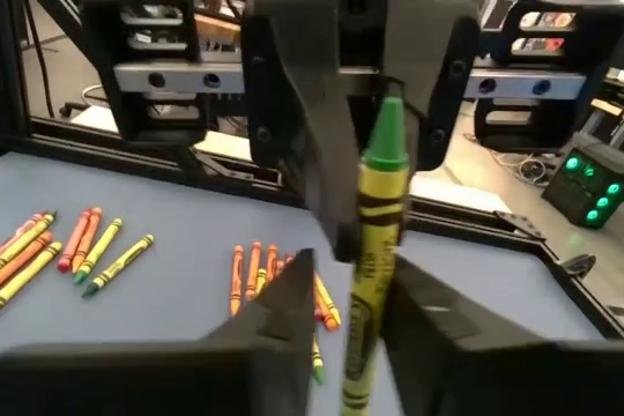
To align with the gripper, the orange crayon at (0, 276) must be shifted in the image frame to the right.
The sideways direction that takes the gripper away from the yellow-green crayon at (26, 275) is right.
